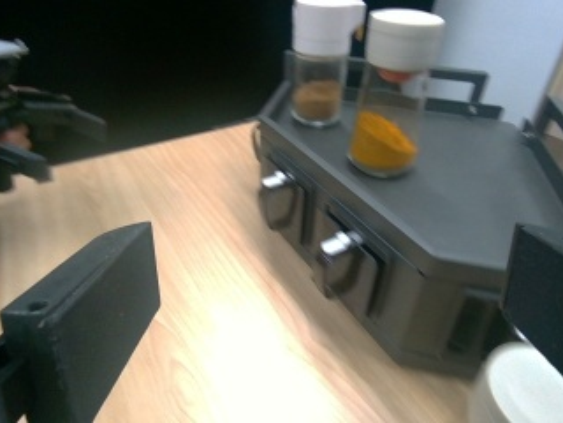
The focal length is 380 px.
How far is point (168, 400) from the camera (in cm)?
34.0
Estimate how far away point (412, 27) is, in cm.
30.1
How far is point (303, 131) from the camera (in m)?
0.472
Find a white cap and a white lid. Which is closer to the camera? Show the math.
White cap: pixel (405, 30), depth ≈ 30.4 cm
White lid: pixel (521, 392), depth ≈ 26.1 cm
Comparison: 26.1 < 30.4
Closer: white lid
